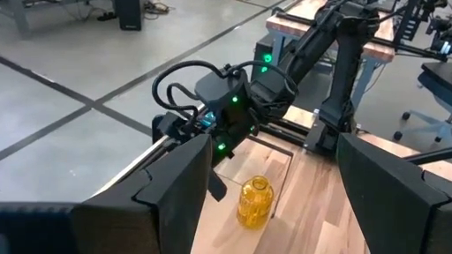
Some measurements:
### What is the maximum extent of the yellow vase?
4 inches.

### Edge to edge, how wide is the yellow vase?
2 inches.

